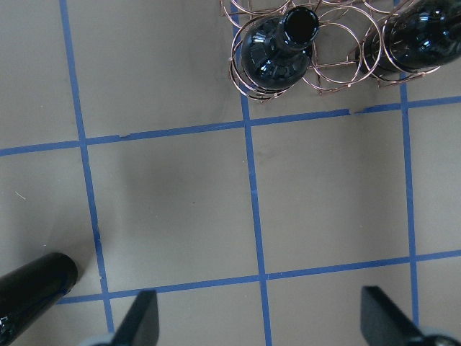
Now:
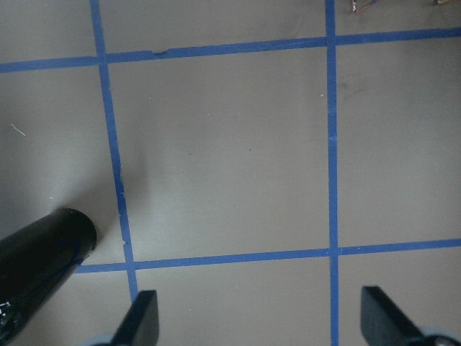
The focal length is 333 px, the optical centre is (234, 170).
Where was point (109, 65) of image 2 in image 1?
[88, 146]
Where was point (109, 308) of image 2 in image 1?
[89, 331]
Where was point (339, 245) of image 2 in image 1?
[266, 272]
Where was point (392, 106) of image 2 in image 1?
[295, 167]
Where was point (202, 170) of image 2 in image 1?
[158, 219]
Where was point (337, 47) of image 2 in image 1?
[252, 127]
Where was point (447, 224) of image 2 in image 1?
[347, 252]
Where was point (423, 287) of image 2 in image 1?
[335, 302]
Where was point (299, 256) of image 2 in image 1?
[236, 282]
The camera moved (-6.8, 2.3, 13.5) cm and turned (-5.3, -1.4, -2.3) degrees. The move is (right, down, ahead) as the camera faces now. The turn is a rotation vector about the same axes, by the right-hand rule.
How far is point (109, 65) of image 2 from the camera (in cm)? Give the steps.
In image 1: (88, 146)
Lens distortion: small
Corrected for the turn = (88, 146) rotated by (5.3, 1.4, 2.3) degrees = (98, 109)
Shift in y = 109 - 65 = 44 px
Pixels from centre = 109 - 170 = -61 px
Depth = (focal length * move down - pixels from centre * move ahead) / shift = (333 * 2.3 - (-61) * 13.5) / 44 = (765.9 - (-823.5)) / 44 = 1589.4 / 44 = 36.1 cm
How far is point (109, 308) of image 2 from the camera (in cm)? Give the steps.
In image 1: (89, 331)
Lens distortion: small
Corrected for the turn = (89, 331) rotated by (5.3, 1.4, 2.3) degrees = (98, 288)
Shift in y = 288 - 308 = -20 px
Pixels from centre = 288 - 170 = 118 px
Depth = (focal length * move down - pixels from centre * move ahead) / shift = (333 * 2.3 - 118 * 13.5) / (-20) = (765.9 - 1593) / (-20) = -827.1 / (-20) = 41.4 cm
